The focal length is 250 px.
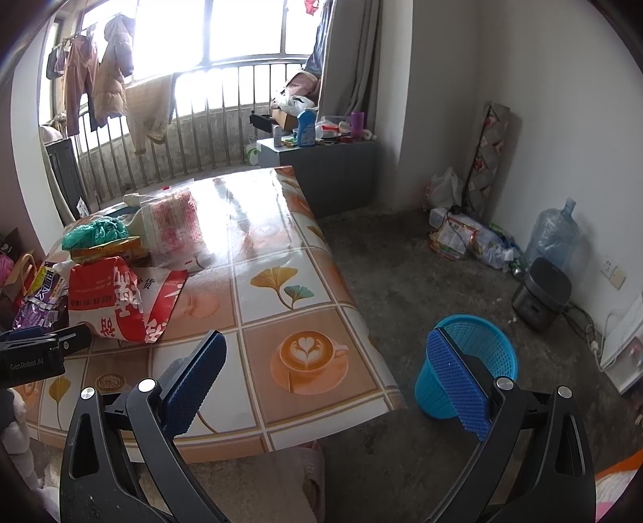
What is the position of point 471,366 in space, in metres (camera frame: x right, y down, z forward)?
(0.053, 0.038, 0.074)

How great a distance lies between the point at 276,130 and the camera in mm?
1044

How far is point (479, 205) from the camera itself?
1.306 meters

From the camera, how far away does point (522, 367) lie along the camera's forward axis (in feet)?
2.060

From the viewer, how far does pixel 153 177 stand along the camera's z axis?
188.8 centimetres

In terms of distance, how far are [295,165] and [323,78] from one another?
2.060 ft

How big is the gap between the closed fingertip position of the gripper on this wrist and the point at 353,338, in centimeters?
9.2

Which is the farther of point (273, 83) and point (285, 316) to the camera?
point (273, 83)

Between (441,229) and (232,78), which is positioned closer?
(441,229)

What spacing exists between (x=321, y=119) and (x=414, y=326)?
1.211 metres

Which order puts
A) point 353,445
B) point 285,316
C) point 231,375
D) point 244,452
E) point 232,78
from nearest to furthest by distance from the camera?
point 244,452
point 231,375
point 285,316
point 353,445
point 232,78

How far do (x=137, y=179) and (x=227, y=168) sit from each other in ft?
3.194

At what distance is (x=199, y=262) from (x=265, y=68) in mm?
2332

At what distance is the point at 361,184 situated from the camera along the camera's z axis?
1359mm

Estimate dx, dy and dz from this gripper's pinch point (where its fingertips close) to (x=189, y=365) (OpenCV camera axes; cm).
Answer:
(-5.2, 0.1, -5.3)

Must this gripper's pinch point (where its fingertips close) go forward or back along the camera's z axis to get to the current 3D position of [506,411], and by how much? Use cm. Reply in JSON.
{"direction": "back", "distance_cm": 8.1}

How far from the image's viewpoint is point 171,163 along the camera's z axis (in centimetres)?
190.0

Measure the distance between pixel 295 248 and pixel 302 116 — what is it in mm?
926

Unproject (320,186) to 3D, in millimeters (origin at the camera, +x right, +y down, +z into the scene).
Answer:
(-35, -396, 1217)

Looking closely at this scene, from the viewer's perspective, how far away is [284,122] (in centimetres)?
148.1

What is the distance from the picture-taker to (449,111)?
3.691 feet

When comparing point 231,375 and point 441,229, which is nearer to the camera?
point 231,375

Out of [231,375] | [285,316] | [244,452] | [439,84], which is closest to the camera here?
[244,452]

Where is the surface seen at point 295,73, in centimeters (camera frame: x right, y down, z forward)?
(-22.2, -132.8, 134.0)

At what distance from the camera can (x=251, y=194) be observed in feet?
1.448

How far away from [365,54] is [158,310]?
1593 millimetres

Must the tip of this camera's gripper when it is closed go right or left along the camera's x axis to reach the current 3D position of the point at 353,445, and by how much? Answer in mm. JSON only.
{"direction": "right", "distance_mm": 62}
